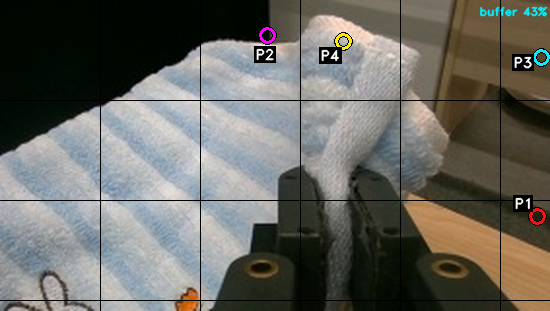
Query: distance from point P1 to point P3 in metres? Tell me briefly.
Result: roughly 0.47 m
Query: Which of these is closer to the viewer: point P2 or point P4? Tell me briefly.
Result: It looks like point P4 is nearer.
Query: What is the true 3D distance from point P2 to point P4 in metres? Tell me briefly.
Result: roughly 1.35 m
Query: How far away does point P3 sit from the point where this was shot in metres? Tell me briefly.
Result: About 1.15 m from the camera.
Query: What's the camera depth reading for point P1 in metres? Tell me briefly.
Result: I'd say 1.23 m.
